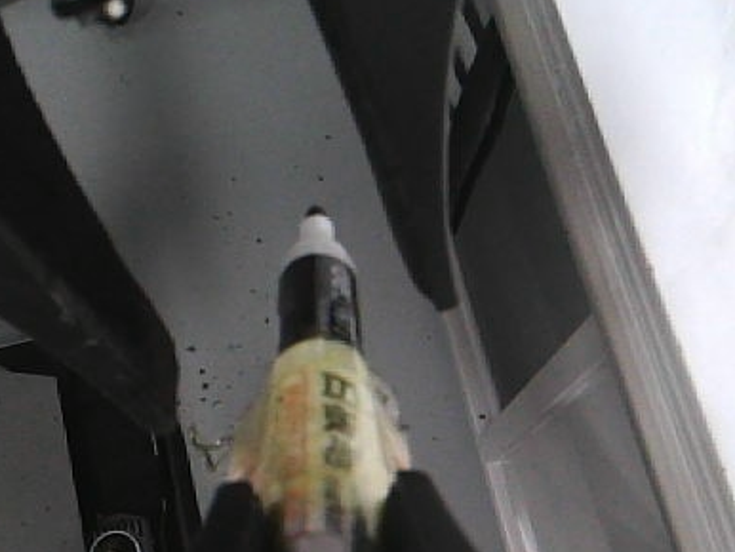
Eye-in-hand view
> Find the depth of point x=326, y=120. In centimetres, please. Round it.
122
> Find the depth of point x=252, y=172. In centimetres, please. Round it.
120
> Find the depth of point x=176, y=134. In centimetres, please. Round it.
121
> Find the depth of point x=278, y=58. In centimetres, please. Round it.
125
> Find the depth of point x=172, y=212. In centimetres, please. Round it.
118
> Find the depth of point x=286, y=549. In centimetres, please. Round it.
11
